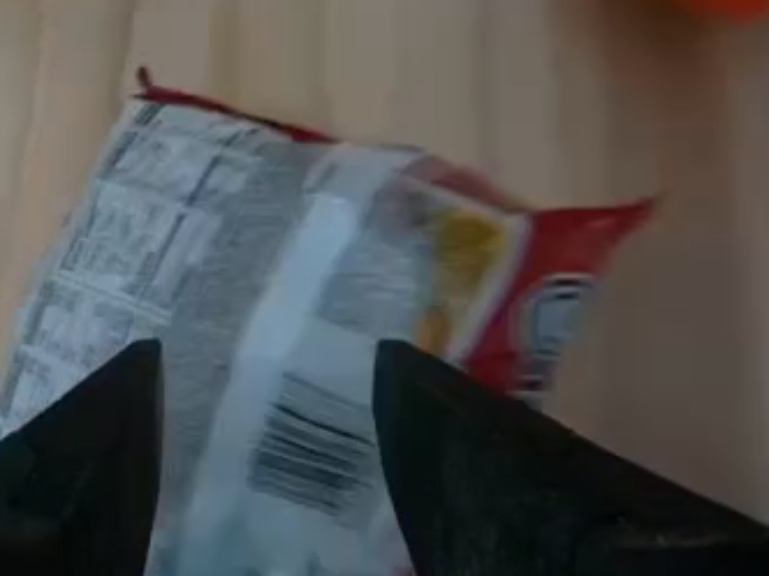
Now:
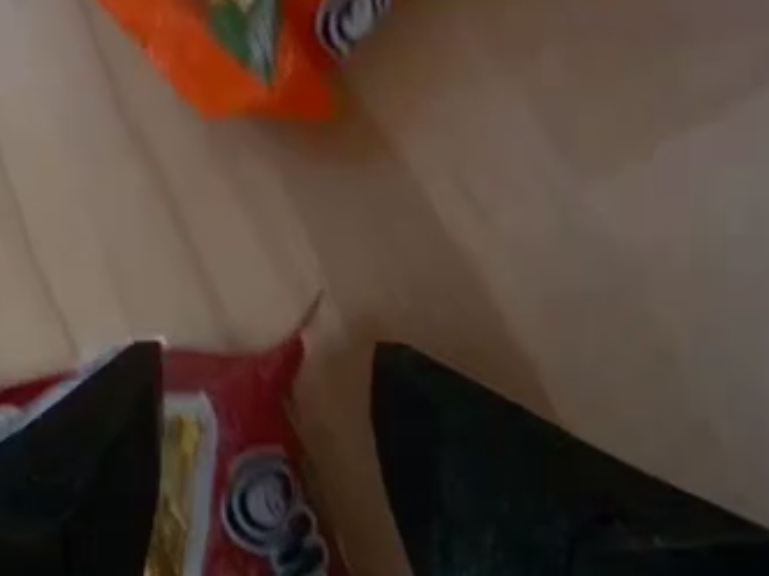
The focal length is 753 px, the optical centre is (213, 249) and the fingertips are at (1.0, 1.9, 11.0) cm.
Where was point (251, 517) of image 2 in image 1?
[539, 323]
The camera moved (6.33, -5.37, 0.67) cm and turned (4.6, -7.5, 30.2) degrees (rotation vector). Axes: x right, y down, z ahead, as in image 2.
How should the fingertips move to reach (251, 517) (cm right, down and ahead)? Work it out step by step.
Same point in image 1: (539, 323)
Lens distortion: small
Corrected for the turn = (539, 323) rotated by (-4.6, 7.5, -30.2) degrees = (669, 175)
Parallax in x = 669 − 251 = 418 px
Pixels from centre = 669 − 213 = 456 px
Depth = (focal length × move right − pixels from centre × move ahead) / parallax = (753 × 6.33 − 456 × 0.67) / 418 = (4766.49 − 305.52) / 418 = 4460.97 / 418 = 10.7 cm
Right of the camera = (x − centre x) × depth / focal length = (251 − 213) × 10.7 / 753 = 0.5 cm
Down from the camera = (y − centre y) × depth / focal length = (517 − 249) × 10.7 / 753 = 3.8 cm
Offset = (right, down, depth) − fingertips = (0.5, 3.8, 10.7) − (1.0, 1.9, 11.0) = (-0.5, 1.9, -0.3) cm
Between the fingers? maybe
